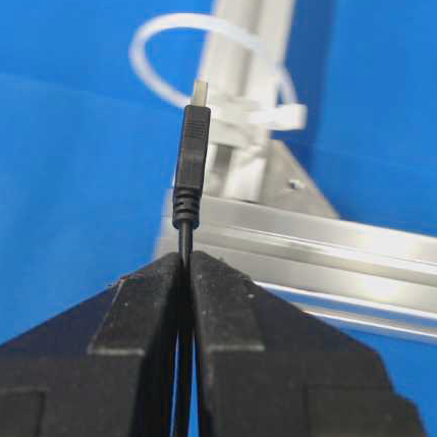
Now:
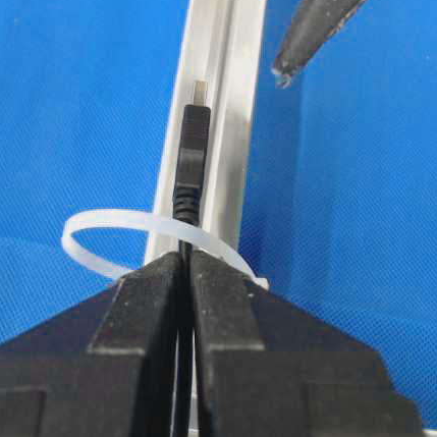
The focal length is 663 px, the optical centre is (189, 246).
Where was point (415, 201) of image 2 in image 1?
[432, 74]
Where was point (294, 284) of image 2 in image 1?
[322, 138]
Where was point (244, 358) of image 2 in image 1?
on the gripper
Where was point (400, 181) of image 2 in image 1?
[420, 58]
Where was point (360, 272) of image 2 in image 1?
[381, 130]
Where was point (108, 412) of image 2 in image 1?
on the gripper
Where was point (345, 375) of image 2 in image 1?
on the gripper
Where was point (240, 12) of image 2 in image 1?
out of view
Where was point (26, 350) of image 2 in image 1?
on the gripper
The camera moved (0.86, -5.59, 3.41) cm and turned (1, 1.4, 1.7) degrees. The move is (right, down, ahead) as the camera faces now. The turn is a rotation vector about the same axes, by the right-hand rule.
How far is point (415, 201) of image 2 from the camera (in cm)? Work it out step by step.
Match in image 1: (432, 74)
Lens distortion: small
With the camera's turn undone = (432, 74) rotated by (-1, -1.4, -1.7) degrees = (408, 81)
Parallax in y = 81 − 201 = -120 px
Pixels from centre = 81 − 246 = -165 px
Depth = (focal length × move down − pixels from centre × move ahead) / parallax = (663 × (-5.59) − (-165) × 3.41) / (-120) = (-3706.17 − (-562.65)) / (-120) = -3143.52 / (-120) = 26.2 cm
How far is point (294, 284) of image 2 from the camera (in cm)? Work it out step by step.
Match in image 1: (322, 138)
Lens distortion: small
With the camera's turn undone = (322, 138) rotated by (-1, -1.4, -1.7) degrees = (302, 147)
Parallax in y = 147 − 284 = -137 px
Pixels from centre = 147 − 246 = -99 px
Depth = (focal length × move down − pixels from centre × move ahead) / parallax = (663 × (-5.59) − (-99) × 3.41) / (-137) = (-3706.17 − (-337.59)) / (-137) = -3368.58 / (-137) = 24.6 cm
